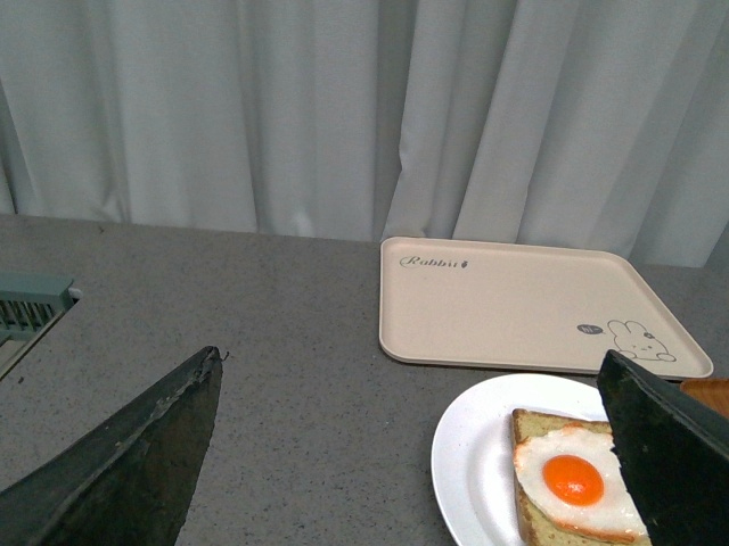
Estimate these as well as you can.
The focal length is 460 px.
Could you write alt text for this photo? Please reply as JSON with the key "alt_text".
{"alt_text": "A gripper's open black fingers over a dark grey table with a cream tray marked Rabbit, and a white plate holding bread topped with a fried egg, in front of pale grey curtains."}
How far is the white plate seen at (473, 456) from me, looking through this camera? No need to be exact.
approximately 15 in
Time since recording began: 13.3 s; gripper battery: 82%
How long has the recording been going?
13.3 s
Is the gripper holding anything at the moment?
No, its two dark fingers are open with nothing held between them.
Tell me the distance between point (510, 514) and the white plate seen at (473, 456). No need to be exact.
approximately 2 in
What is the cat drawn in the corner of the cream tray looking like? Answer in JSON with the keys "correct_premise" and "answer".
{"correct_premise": false, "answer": "The drawing on the tray is a bunny with long ears, not a cat."}
